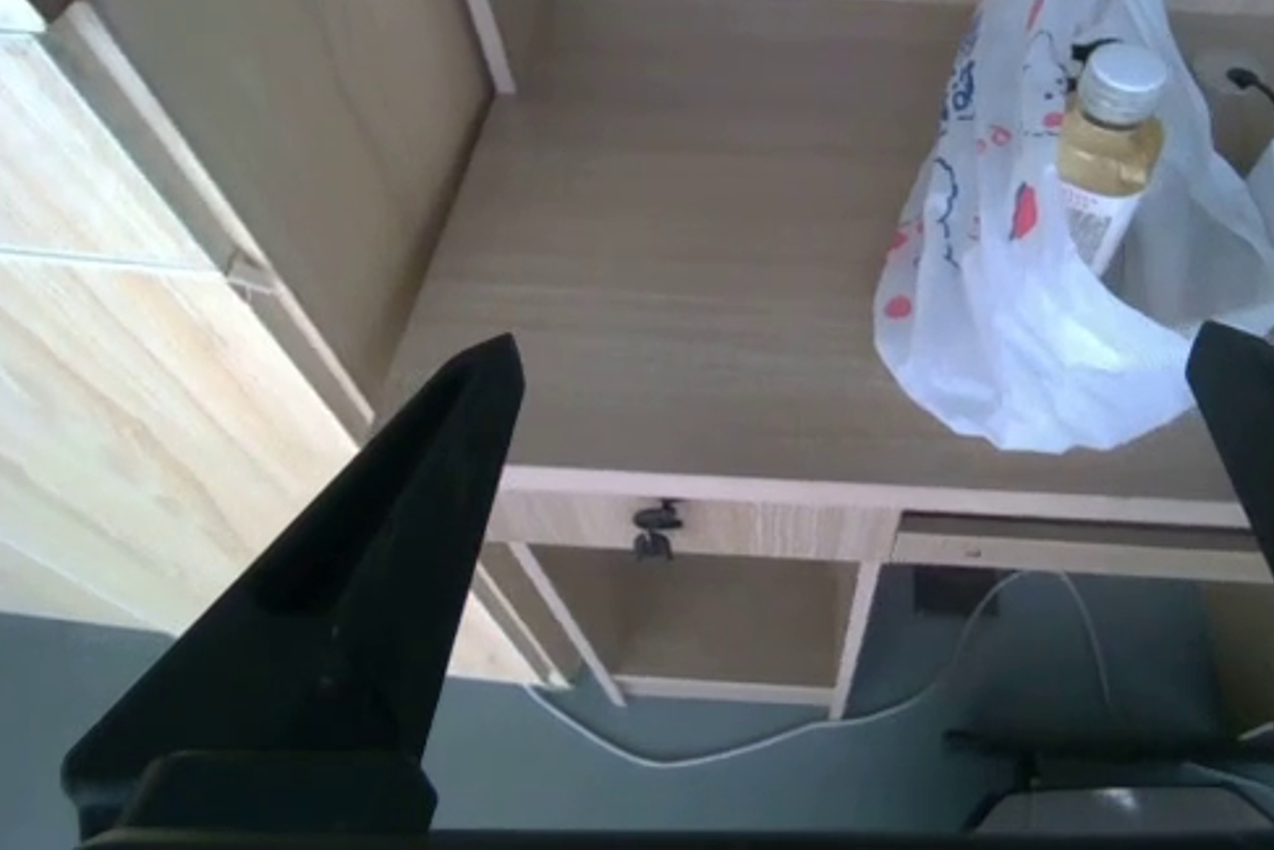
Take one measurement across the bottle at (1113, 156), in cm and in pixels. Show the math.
True span ≈ 4.7 cm
Edges: (1060, 137), (1151, 171)
Span in pixels = √((1151 - 1060)² + (171 - 137)²) = 97 px
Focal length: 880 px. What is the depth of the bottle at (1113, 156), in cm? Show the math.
Distance from the camera = focal length · true span / span in pixels = 880 · 4.7 / 97 = 42.6 cm
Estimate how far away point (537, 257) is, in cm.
56.1
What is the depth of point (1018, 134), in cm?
44.3
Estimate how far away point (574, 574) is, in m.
0.797
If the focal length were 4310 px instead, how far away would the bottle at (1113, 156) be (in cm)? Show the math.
Distance from the camera = focal length · true span / span in pixels = 4310 · 4.7 / 97 = 208.8 cm
